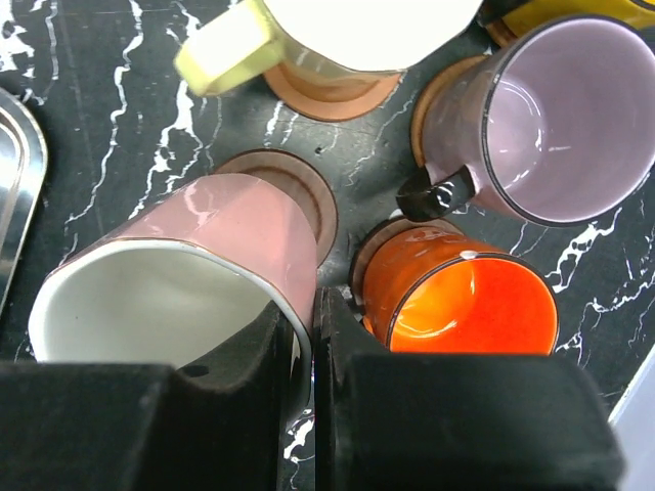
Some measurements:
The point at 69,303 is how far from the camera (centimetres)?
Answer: About 11.8 cm
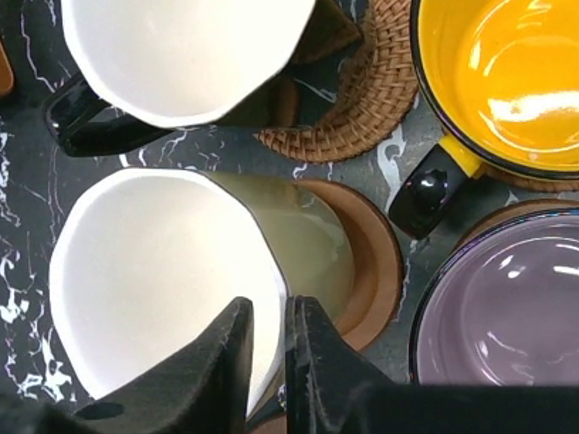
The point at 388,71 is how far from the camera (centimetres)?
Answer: About 25.2 cm
